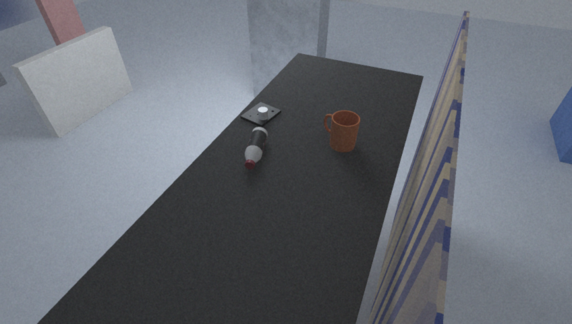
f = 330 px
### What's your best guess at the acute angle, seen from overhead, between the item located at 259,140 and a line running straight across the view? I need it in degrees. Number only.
82

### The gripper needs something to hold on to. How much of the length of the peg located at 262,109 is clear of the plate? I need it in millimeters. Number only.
34

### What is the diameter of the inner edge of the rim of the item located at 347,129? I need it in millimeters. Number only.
82

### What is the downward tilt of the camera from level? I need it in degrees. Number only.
42

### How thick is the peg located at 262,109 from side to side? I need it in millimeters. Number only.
35

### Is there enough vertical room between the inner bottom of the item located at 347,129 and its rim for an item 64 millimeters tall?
yes

